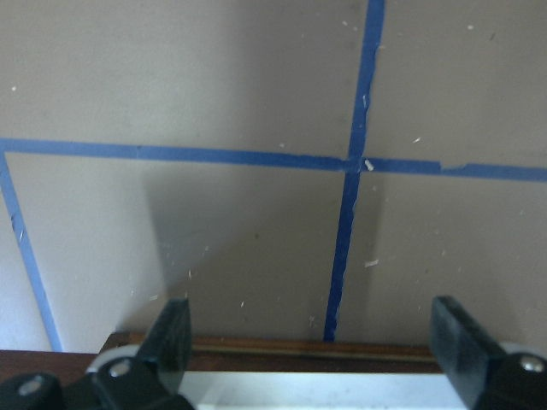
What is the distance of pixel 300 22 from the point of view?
0.726ft

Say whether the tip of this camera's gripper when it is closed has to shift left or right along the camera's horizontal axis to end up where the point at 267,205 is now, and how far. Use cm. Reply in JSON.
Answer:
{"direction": "left", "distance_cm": 2.1}

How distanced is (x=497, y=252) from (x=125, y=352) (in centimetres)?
25.9

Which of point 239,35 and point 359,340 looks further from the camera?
point 359,340

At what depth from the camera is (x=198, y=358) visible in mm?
314

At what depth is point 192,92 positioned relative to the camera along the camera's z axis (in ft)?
0.80

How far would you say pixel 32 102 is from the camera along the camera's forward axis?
25.1 cm

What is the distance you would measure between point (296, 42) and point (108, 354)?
0.27 m

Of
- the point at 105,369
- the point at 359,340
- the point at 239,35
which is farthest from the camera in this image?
the point at 359,340

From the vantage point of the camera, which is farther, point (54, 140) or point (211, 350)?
point (211, 350)

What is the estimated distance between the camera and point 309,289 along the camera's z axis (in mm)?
306

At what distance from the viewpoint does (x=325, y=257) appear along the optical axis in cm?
29.2

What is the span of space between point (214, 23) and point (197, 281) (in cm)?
18.5

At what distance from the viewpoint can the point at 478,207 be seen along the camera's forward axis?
10.51 inches

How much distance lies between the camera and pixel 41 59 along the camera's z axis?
23.8 cm

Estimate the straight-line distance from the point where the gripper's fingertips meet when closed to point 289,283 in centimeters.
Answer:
14.8

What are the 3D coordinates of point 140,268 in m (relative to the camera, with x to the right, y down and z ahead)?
(-0.107, 0.050, 0.307)

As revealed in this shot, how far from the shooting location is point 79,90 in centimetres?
24.6

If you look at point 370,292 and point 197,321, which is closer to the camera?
point 370,292

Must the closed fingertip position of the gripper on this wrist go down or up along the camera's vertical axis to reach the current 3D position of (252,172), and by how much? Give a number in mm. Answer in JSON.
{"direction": "up", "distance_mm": 60}

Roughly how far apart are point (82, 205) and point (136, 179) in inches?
1.87

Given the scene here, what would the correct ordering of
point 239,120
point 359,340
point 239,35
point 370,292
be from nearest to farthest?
point 239,35 < point 239,120 < point 370,292 < point 359,340

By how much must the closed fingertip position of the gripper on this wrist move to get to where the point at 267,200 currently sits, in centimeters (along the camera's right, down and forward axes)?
(-2.1, -4.1, 11.4)

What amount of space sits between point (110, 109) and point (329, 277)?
0.623 feet

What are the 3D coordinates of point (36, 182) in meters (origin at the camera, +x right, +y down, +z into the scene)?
(-0.170, -0.015, 0.277)

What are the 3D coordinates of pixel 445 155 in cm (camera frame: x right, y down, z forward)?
(10.4, -3.0, 25.2)

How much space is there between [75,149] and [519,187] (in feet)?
0.96
